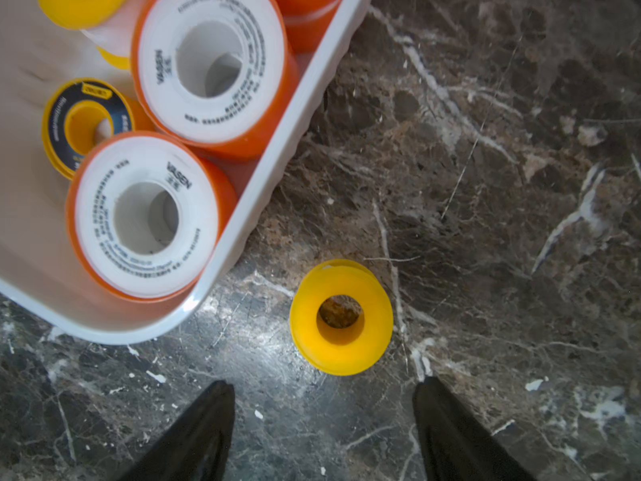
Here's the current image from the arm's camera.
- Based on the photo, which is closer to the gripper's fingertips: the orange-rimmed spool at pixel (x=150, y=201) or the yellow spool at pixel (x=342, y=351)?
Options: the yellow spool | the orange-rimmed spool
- the yellow spool
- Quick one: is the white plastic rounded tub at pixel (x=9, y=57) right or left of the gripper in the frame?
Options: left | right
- left
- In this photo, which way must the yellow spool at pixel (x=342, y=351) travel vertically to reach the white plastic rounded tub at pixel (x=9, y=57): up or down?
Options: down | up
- up
